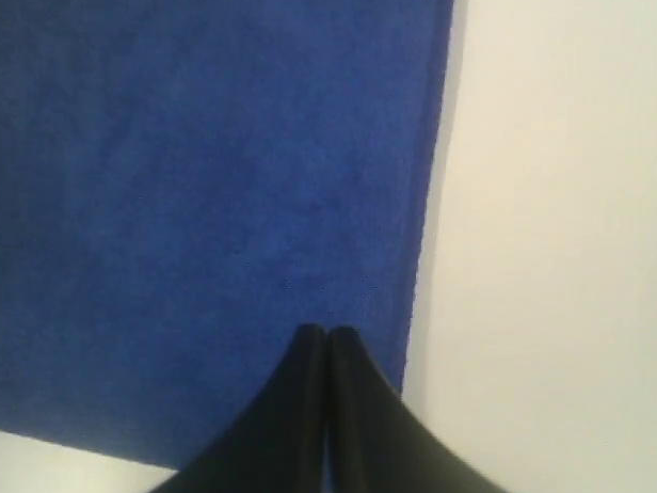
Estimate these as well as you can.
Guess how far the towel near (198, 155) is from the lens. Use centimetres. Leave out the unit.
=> 17.1
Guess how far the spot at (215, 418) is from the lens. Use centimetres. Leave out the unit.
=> 17.8
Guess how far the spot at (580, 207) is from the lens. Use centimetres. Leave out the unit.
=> 15.6
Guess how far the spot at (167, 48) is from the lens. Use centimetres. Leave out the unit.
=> 16.8
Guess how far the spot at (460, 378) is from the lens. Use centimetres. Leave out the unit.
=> 16.7
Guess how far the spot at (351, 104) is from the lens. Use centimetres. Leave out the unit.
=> 16.2
